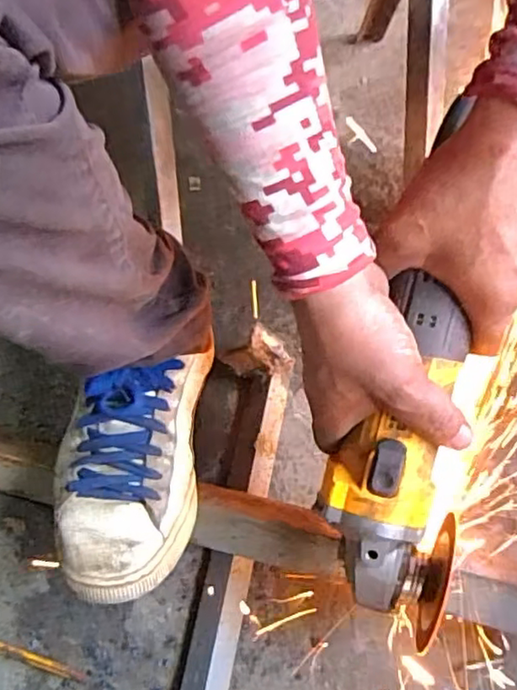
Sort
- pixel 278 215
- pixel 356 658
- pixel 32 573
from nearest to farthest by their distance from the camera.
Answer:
pixel 278 215 < pixel 356 658 < pixel 32 573

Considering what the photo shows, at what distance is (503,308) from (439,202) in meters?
0.07

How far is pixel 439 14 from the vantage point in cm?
58.3

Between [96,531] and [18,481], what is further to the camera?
[18,481]

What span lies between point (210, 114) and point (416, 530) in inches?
9.93

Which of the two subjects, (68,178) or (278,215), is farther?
(278,215)

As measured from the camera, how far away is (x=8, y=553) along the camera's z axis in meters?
0.50

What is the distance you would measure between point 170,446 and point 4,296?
183 millimetres

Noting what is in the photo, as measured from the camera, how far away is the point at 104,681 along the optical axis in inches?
17.39

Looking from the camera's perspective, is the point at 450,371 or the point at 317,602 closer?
the point at 450,371

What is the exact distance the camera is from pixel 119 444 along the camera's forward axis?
1.445ft

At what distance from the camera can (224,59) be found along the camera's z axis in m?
0.29

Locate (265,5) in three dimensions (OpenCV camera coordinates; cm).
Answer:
(0.2, -13.8, 28.5)

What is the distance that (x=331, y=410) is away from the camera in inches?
14.63

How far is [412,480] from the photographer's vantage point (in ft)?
1.21

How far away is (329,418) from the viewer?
37.8 centimetres

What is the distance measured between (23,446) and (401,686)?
364mm

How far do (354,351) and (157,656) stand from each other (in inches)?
11.56

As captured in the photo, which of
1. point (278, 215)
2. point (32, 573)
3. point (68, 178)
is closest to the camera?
point (68, 178)

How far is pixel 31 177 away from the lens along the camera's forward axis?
0.839 feet

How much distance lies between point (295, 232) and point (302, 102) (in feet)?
0.19

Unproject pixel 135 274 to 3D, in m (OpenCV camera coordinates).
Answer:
(-0.072, -0.039, 0.371)

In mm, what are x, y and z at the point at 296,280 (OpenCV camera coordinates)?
(19, -30, 322)
